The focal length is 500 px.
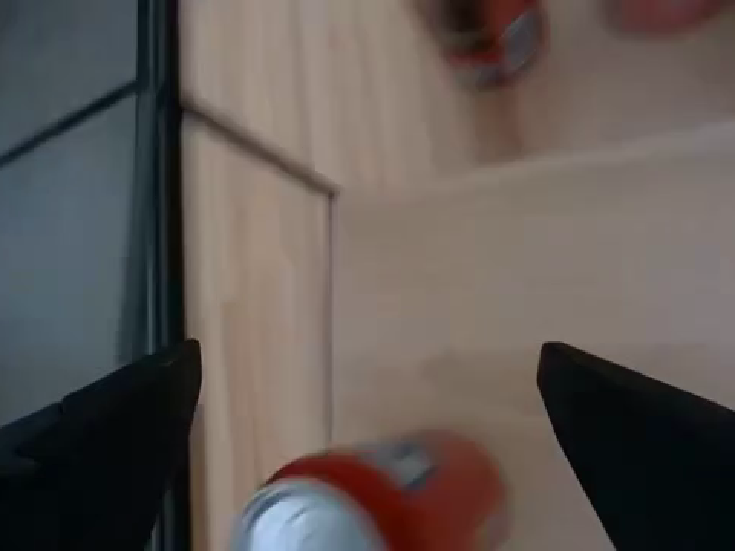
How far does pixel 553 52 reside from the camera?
302mm

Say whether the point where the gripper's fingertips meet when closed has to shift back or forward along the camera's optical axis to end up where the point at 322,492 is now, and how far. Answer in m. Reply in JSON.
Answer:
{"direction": "forward", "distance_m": 0.025}

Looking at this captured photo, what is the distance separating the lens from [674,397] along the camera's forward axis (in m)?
0.080

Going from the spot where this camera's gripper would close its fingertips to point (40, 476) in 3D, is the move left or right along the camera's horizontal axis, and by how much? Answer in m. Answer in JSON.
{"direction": "left", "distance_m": 0.039}

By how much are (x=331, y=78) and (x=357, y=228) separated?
148 mm

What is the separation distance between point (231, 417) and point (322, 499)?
0.240 meters

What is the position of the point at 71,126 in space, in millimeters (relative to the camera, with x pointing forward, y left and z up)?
(1948, 1219, 614)

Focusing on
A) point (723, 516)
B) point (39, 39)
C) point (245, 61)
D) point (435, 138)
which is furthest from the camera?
point (39, 39)

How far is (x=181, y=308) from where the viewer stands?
15.46 inches

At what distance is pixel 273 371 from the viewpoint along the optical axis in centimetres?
34.6

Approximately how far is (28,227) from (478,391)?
2.253 meters

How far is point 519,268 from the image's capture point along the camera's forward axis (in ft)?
0.807

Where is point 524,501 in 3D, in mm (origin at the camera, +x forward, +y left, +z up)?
(224, -69, -101)

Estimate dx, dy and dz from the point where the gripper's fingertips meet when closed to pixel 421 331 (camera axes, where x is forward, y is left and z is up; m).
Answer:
(0.151, -0.026, -0.009)

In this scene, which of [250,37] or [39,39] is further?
[39,39]

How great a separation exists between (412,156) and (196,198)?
194 mm

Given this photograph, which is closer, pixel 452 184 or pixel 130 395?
pixel 130 395

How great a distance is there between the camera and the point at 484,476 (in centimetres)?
22.5

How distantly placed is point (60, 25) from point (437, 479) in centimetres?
268.5

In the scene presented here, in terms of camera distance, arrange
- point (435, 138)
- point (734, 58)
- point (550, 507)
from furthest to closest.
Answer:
point (435, 138) > point (734, 58) > point (550, 507)

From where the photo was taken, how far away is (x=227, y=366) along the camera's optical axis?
36.4cm

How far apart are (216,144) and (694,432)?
40.7cm

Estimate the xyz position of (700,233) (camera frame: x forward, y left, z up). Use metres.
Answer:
(0.217, -0.139, 0.018)

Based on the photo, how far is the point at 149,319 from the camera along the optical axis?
385 mm

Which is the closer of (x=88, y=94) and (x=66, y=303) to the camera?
(x=66, y=303)

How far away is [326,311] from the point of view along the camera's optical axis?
0.940 feet

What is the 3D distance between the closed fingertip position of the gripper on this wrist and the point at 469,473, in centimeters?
12.3
